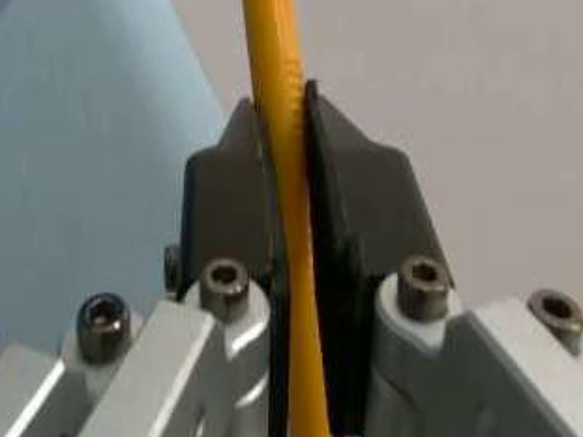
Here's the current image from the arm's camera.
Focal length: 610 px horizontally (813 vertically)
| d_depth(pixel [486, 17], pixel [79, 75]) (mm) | 103 |
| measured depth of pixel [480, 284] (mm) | 607 |
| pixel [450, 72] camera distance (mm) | 594 |
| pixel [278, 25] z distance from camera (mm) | 117 |
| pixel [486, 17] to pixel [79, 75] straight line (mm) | 379 |
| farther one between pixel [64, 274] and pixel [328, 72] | pixel [328, 72] |
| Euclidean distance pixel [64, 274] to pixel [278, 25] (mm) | 421 |
